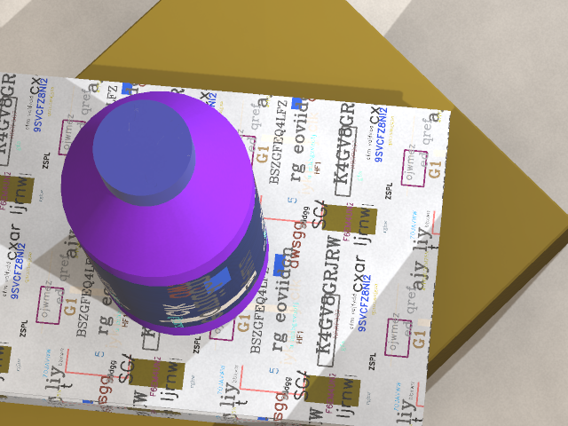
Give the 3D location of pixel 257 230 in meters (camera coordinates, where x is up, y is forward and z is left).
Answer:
(-0.006, 0.768, 0.009)

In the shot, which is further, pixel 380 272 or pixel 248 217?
pixel 380 272

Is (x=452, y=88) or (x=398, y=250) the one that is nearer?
(x=398, y=250)

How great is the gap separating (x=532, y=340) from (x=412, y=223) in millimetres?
76

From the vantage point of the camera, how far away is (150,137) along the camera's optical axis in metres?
0.694

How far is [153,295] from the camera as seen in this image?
0.754m

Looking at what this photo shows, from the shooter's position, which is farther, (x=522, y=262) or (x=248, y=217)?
(x=522, y=262)

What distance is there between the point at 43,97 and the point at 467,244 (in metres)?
0.164

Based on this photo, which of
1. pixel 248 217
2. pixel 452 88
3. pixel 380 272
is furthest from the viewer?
pixel 452 88

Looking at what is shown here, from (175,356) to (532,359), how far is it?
0.457 ft

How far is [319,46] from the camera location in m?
0.860

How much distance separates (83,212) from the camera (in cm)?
72.3

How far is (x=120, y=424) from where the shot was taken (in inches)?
32.64

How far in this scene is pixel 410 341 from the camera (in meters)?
0.814

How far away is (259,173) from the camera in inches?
32.73

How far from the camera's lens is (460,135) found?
0.849 metres

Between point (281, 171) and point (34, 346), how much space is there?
0.355ft

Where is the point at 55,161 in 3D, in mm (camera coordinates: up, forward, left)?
(18, 836, 83)

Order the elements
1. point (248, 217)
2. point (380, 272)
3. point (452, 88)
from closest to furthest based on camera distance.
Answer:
point (248, 217) → point (380, 272) → point (452, 88)

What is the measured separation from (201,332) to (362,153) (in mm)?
87

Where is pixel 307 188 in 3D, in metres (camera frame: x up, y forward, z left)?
(0.009, 0.829, -0.008)

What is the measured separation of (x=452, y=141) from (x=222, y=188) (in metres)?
0.154

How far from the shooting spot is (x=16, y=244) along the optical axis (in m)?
0.829
